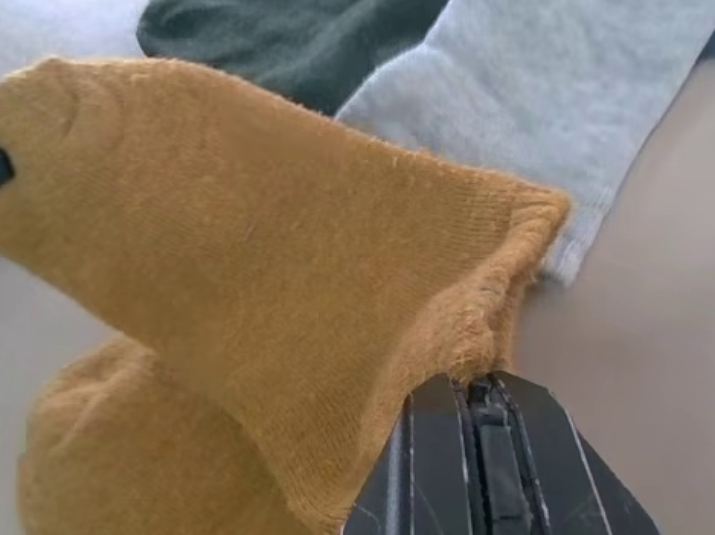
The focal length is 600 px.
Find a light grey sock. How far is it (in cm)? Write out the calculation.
Pixel: (543, 78)
Edges: (446, 8), (655, 125)
Size in pixels = √((655 − 446)² + (125 − 8)²) = 240 px
Real size ≈ 7.5 cm
Distance = focal length × real size ÷ size in pixels = 600 × 7.5 ÷ 240 = 18.8 cm
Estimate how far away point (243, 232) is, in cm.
13.9
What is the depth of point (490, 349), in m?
0.097
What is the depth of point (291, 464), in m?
0.126
